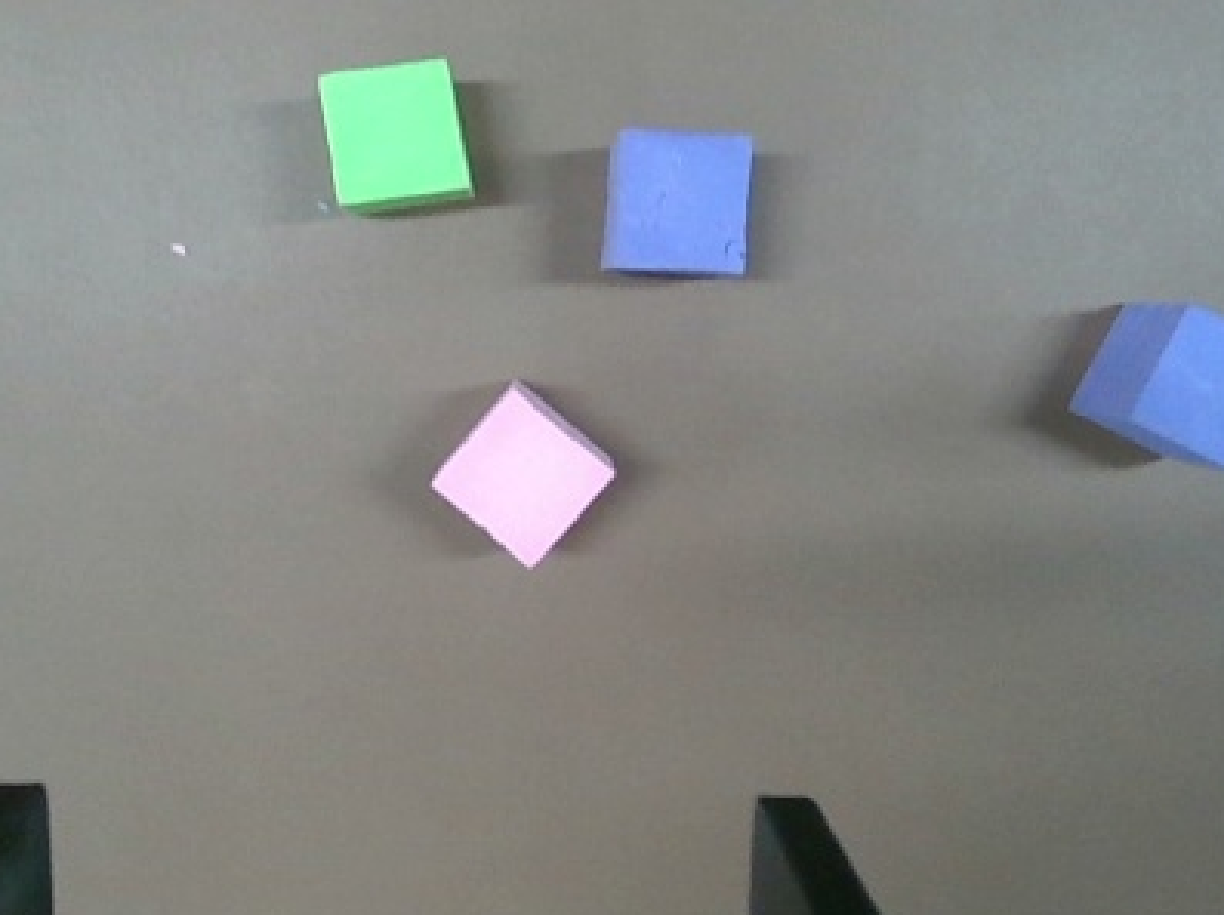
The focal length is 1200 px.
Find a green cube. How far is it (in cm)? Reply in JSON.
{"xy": [399, 134], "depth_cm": 53.7}
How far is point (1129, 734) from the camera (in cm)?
61.5
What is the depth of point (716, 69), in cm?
58.7
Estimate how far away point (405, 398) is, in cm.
60.9
